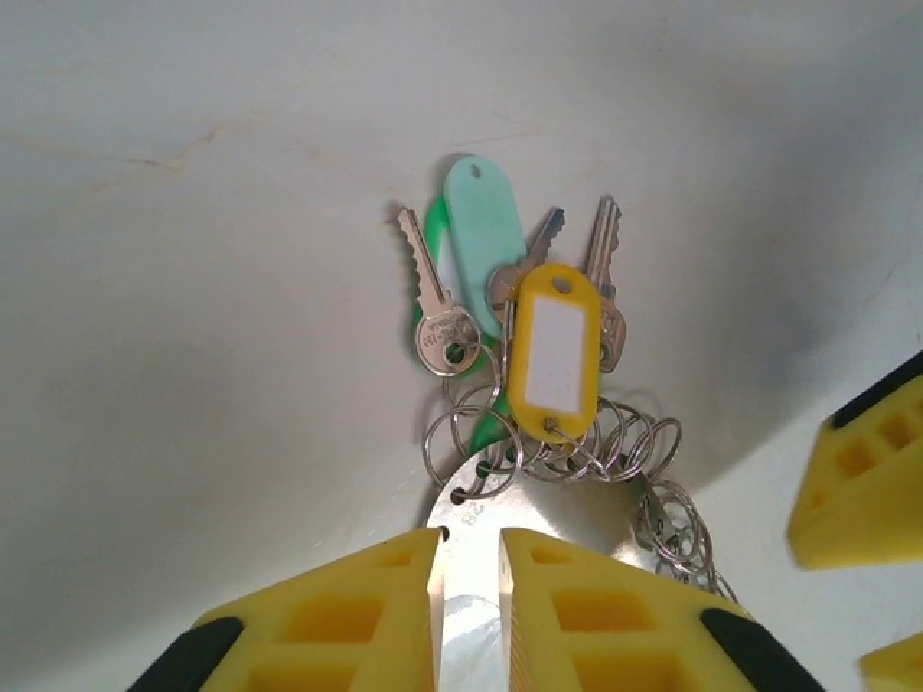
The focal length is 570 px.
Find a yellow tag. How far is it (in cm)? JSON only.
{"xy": [553, 388], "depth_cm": 13.3}
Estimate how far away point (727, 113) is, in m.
0.199
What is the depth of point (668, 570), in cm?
17.2
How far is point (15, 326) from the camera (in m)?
0.102
